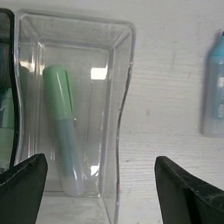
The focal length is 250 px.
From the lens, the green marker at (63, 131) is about 8.6 inches away.
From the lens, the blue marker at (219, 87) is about 9.3 inches away.
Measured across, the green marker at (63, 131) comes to 0.7 inches.
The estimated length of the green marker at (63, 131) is 4.9 inches.
